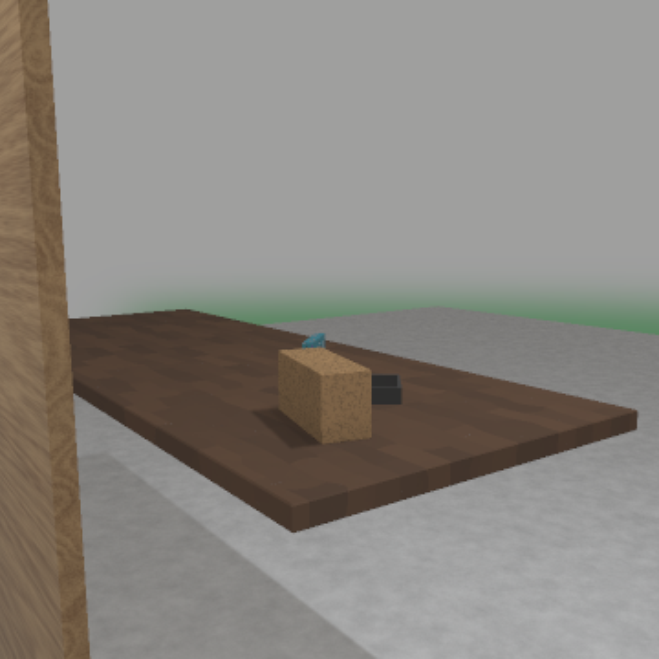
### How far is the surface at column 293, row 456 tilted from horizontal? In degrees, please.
0°

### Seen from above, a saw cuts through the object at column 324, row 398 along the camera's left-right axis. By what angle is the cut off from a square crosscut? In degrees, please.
21°

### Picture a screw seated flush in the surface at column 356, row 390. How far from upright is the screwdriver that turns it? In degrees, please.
90°

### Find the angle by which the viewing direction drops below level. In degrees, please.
9°

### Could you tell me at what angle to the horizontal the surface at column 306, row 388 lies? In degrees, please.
90°

